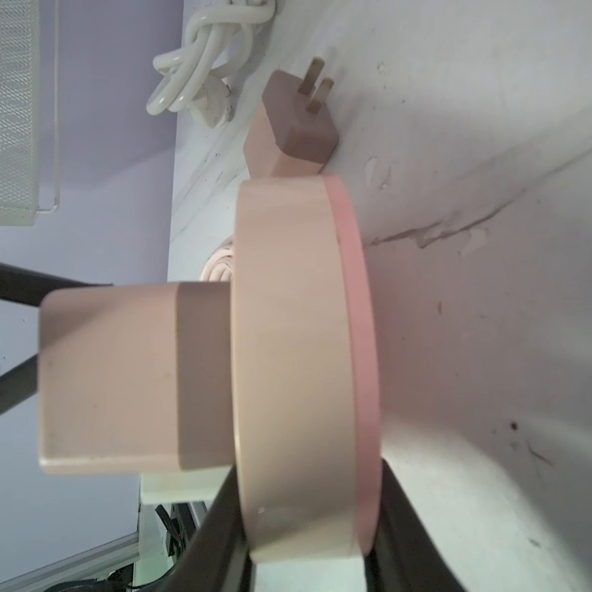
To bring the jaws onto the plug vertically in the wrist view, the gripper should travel 8 centimeters up.
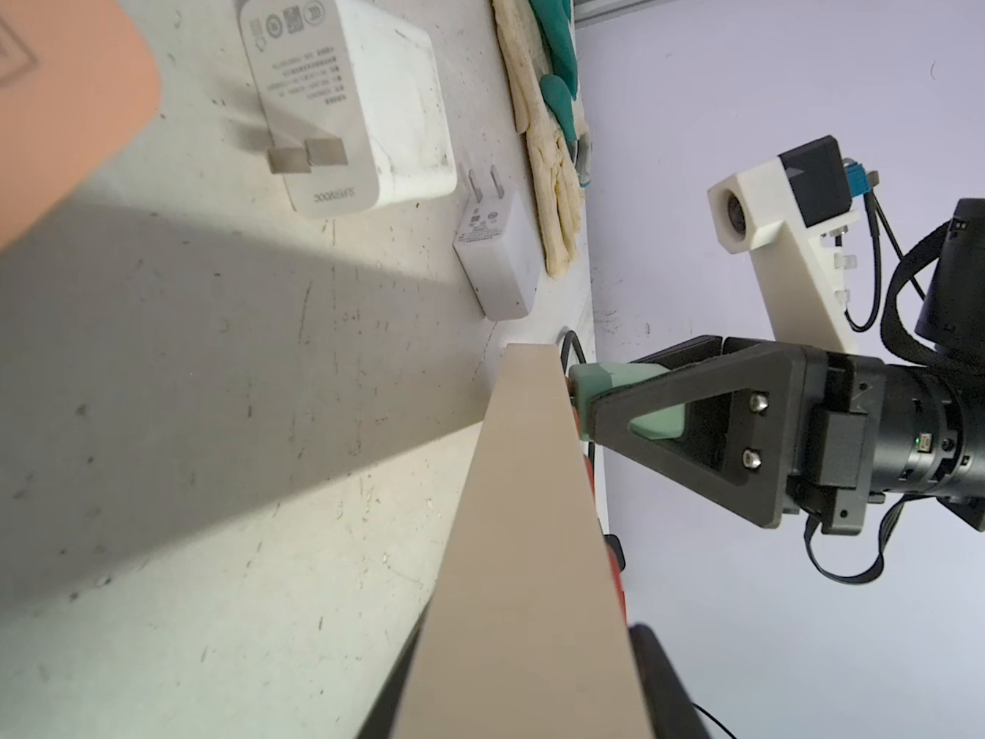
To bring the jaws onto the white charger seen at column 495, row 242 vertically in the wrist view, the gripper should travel 4 centimeters up.
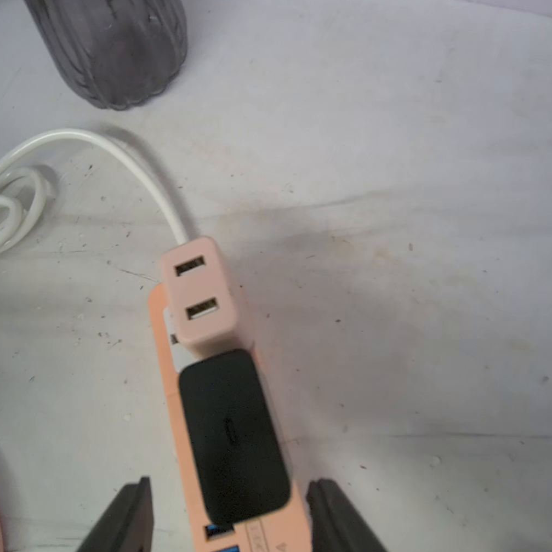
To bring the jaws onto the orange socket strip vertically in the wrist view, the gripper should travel 7 centimeters down.
